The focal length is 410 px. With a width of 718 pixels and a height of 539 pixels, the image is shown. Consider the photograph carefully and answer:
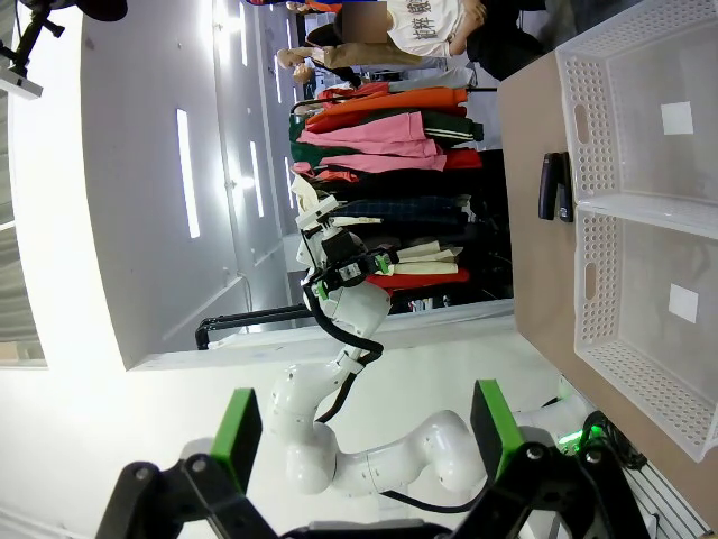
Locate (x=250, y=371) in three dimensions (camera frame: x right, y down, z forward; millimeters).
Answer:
(-507, 440, 1810)

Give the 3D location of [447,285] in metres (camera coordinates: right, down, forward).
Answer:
(0.462, 0.053, 2.138)

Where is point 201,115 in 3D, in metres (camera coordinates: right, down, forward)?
(-1.408, -1.424, 3.242)

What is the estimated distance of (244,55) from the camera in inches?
177.32

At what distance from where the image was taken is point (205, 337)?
2.217 meters

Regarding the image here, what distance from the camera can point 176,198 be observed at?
272.7cm

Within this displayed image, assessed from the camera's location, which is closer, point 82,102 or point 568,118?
point 568,118

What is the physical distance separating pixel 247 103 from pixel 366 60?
248.2 cm

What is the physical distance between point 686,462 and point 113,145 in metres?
2.577

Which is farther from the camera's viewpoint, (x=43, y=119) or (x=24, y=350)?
(x=24, y=350)

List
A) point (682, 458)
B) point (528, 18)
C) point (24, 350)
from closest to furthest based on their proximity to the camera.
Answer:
point (682, 458) < point (528, 18) < point (24, 350)

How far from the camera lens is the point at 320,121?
181.3cm

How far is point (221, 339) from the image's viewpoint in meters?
2.304

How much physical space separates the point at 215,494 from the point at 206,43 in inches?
169.65

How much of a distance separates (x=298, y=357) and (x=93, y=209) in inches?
50.41

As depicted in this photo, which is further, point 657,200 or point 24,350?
point 24,350

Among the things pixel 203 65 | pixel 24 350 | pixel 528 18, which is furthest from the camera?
pixel 203 65

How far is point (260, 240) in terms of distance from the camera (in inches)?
186.41

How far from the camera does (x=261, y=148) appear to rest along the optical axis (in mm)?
5062

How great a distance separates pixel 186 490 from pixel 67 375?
7.800 ft

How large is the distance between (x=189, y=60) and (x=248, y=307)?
2454 millimetres

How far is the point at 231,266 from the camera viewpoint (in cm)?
373.3

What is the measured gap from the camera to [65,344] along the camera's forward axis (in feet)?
5.816
